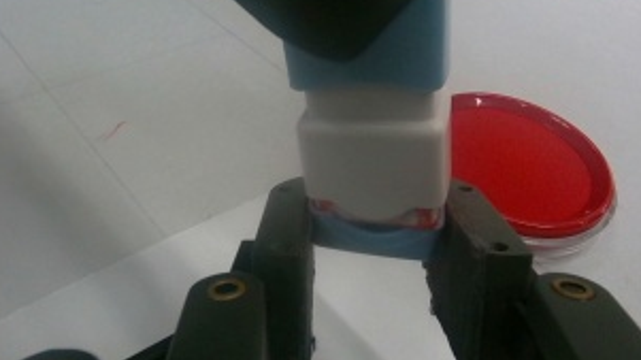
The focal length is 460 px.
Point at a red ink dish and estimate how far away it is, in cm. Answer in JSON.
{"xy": [527, 156], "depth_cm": 17.7}
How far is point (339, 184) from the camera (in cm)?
8.3
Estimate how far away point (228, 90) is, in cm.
20.5
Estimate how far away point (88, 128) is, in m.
0.18
